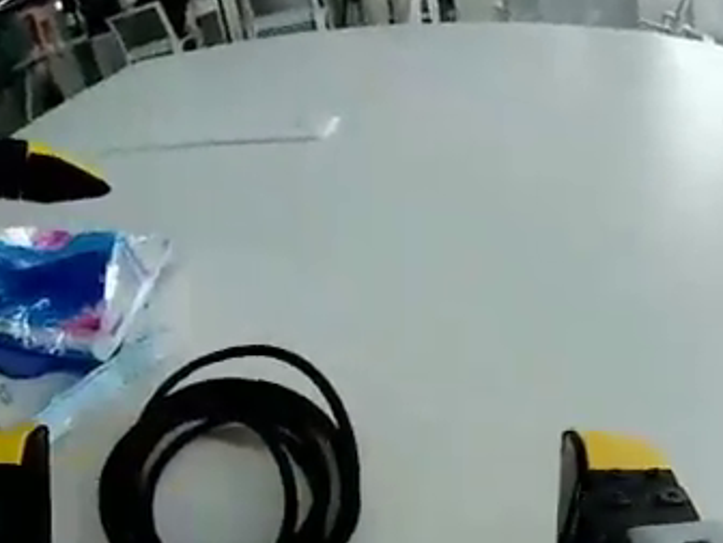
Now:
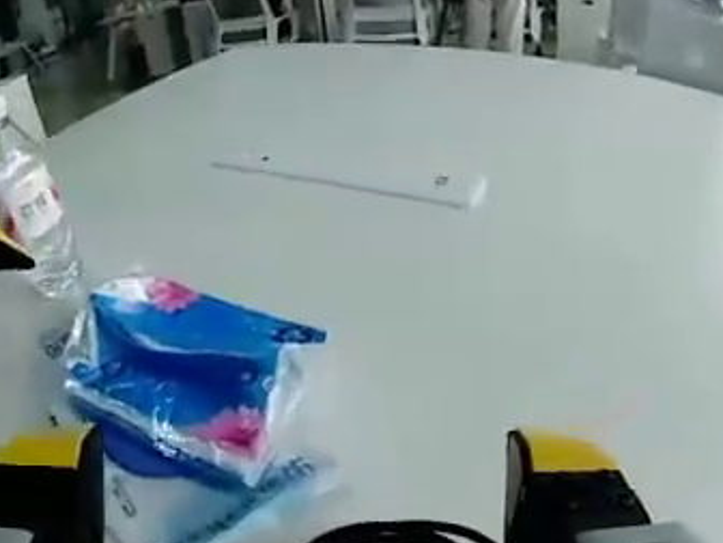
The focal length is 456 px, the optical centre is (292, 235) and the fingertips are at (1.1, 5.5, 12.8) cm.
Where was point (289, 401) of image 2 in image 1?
[136, 288]
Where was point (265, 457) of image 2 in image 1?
[114, 335]
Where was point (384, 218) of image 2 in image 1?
[248, 159]
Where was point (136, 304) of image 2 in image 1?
[22, 248]
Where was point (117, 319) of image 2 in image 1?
[4, 257]
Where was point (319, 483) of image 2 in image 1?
[159, 347]
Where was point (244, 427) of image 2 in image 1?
[98, 317]
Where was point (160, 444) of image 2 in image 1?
[33, 344]
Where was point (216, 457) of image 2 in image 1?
[72, 343]
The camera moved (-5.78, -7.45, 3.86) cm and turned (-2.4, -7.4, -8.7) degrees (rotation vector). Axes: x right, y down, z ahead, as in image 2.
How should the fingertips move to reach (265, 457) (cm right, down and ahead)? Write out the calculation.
In image 1: (114, 335)
Lens distortion: too large to triangulate
Depth ~ 19.6 cm
Right of the camera ~ -1.3 cm
Down from the camera ~ 10.5 cm
From the fingertips = (right, down, depth) - fingertips = (-1.3, 10.5, 19.6) - (1.1, 5.5, 12.8) = (-2.4, 5.0, 6.8) cm
Is that point where the fingertips would close? no
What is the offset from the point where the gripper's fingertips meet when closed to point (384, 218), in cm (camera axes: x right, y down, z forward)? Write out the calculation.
In image 1: (248, 159)
Lens distortion: small
With the camera's turn undone = (248, 159) rotated by (2.4, 7.4, 8.7) degrees = (320, 138)
Parallax in y = 138 - 218 = -80 px
Pixels from centre = 138 - 235 = -97 px
Depth = (focal length * move down - pixels from centre * move ahead) / parallax = (456 * (-7.45) - (-97) * 3.86) / (-80) = (-3397.2 - (-374.42)) / (-80) = -3022.78 / (-80) = 37.8 cm
Right of the camera = (x - centre x) * depth / focal length = (384 - 292) * 37.8 / 456 = 7.6 cm
Down from the camera = (y - centre y) * depth / focal length = (218 - 235) * 37.8 / 456 = -1.4 cm
From the fingertips = (right, down, depth) - fingertips = (7.6, -1.4, 37.8) - (1.1, 5.5, 12.8) = (6.5, -6.9, 25.0) cm
Is that point where the fingertips would close? no
